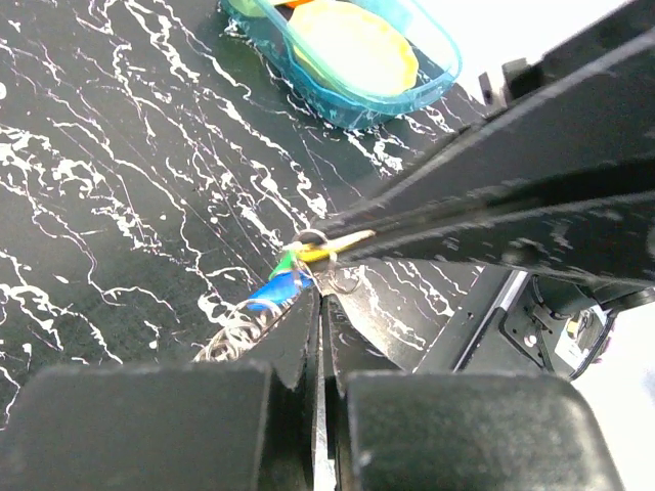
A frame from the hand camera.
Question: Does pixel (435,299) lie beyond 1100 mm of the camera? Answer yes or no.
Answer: No

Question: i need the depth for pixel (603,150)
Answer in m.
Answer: About 0.084 m

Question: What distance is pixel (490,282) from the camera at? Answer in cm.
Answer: About 51.4 cm

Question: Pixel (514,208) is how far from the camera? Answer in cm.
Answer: About 10.6 cm

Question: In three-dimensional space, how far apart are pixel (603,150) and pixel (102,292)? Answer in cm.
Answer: About 36.9 cm

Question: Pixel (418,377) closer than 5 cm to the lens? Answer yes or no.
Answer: Yes

